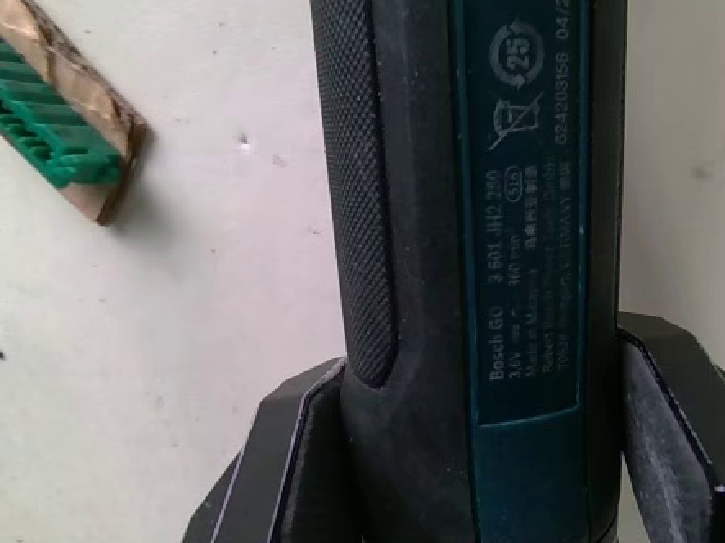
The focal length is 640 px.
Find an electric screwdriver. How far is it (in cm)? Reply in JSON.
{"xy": [470, 48], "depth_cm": 6.1}
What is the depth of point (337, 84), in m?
0.067
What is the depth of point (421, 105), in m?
0.062
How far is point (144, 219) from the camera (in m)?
0.118
